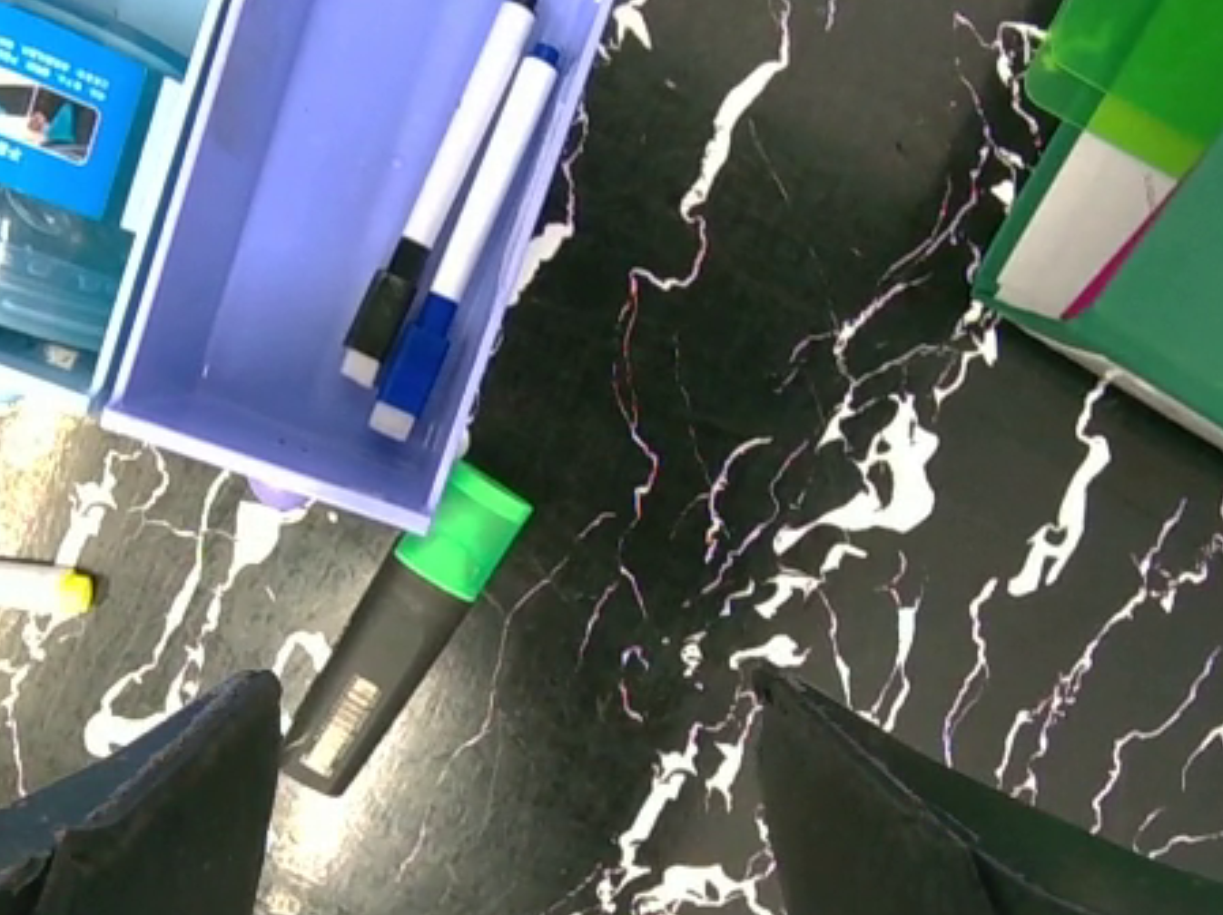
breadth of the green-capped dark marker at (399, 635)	27mm.
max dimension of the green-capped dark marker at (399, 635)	105mm.
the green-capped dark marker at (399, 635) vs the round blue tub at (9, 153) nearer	The round blue tub.
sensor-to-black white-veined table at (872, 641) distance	324mm.
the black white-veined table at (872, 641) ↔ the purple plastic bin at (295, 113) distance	225mm.
